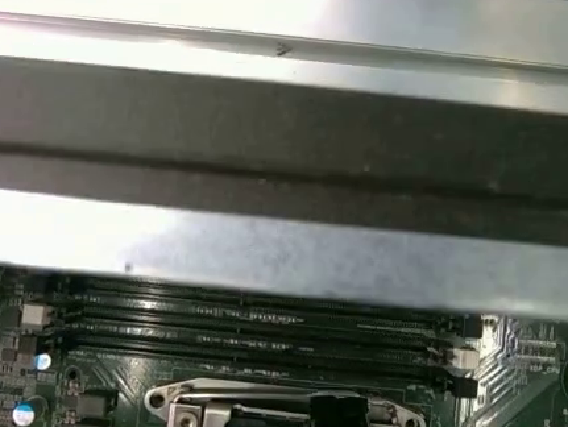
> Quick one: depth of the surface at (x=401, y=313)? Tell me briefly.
From the lens, the surface at (x=401, y=313) is about 19.0 cm away.
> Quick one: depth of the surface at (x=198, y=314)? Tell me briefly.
From the lens, the surface at (x=198, y=314) is about 19.3 cm away.
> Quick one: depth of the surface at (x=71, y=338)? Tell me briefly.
From the lens, the surface at (x=71, y=338) is about 19.2 cm away.
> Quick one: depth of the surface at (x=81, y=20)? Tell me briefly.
From the lens, the surface at (x=81, y=20) is about 23.0 cm away.
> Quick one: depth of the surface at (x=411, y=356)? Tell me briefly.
From the lens, the surface at (x=411, y=356) is about 18.9 cm away.
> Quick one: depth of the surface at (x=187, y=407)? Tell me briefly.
From the lens, the surface at (x=187, y=407) is about 18.7 cm away.
